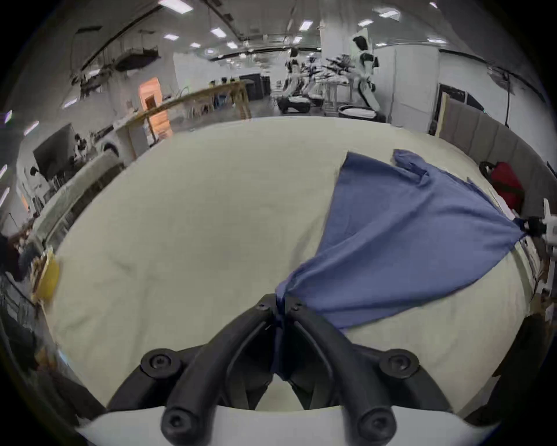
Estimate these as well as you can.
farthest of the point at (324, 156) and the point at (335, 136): point at (335, 136)
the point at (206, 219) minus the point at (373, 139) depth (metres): -0.256
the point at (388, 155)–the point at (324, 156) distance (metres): 0.218
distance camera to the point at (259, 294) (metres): 0.161
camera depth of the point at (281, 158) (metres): 0.385
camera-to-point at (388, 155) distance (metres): 0.397
